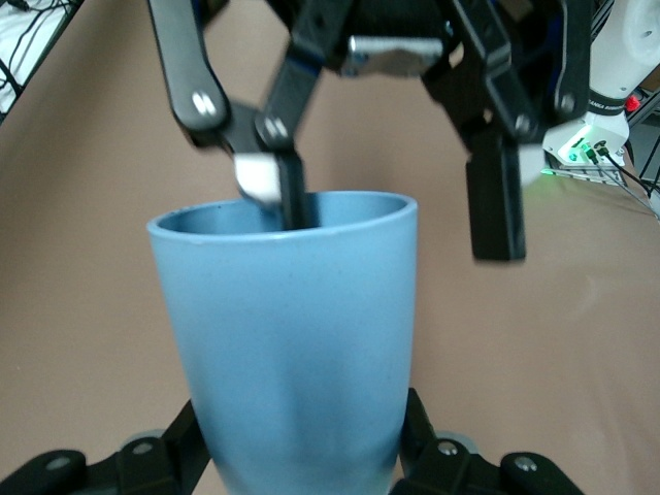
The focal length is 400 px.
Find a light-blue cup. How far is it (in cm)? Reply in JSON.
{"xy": [292, 322], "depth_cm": 8.8}
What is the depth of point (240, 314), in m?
0.09
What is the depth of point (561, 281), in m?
0.67
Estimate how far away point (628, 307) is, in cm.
66.9
